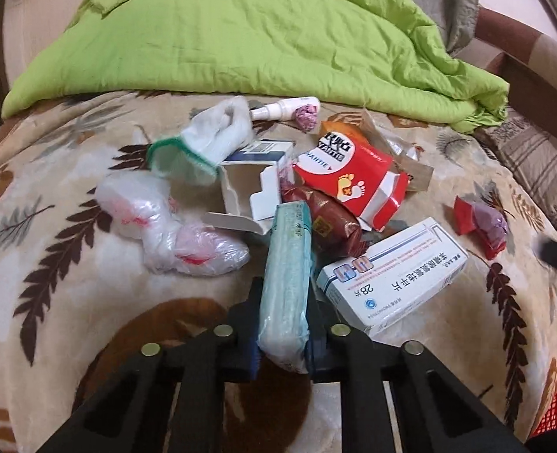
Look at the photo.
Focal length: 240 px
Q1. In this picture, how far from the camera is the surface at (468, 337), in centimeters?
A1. 12.5 cm.

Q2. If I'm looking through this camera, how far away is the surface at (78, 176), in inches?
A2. 6.3 in.

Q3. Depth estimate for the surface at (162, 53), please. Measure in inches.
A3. 11.0 in.

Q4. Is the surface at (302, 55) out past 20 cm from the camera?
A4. Yes.

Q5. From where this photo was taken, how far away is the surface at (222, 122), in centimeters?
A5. 15.6 cm.

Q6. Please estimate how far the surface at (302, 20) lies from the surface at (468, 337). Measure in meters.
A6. 0.548 m.

